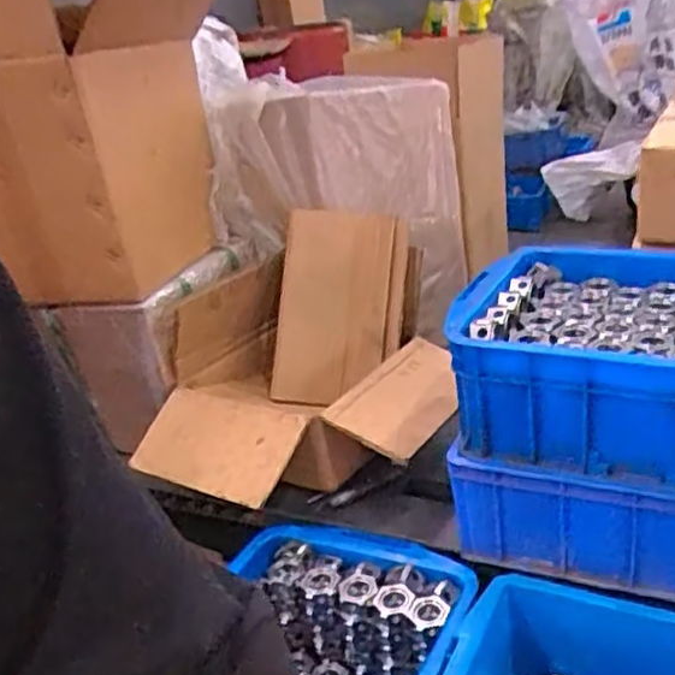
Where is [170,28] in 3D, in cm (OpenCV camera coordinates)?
(-24.1, -45.4, 118.3)

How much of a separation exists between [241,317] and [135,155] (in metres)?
0.305

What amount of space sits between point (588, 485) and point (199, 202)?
84.8 centimetres

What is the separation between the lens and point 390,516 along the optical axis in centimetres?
99.1

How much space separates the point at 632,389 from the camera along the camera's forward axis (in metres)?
0.676

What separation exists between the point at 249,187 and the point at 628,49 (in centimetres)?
175.9

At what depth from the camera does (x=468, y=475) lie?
815 mm

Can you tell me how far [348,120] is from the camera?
4.180ft

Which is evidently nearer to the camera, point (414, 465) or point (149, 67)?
point (414, 465)

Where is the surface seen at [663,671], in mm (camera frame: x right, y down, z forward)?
(360, 371, 772)

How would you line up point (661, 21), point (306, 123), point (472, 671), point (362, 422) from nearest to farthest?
point (472, 671)
point (362, 422)
point (306, 123)
point (661, 21)

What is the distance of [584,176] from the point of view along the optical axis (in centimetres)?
252.7

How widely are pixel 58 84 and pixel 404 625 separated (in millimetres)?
764

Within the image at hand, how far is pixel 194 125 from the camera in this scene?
1280mm

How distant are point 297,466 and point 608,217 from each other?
198.7 cm

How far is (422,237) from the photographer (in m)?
1.436

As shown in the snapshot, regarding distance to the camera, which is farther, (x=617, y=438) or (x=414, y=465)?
(x=414, y=465)

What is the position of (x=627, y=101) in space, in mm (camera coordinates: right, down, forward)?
(958, -780, 2434)

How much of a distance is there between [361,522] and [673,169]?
0.611 m

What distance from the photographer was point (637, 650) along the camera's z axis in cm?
77.5

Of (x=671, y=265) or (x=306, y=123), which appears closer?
(x=671, y=265)

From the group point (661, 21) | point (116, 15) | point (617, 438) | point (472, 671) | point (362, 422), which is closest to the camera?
point (617, 438)

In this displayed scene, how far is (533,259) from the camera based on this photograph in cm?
98.6
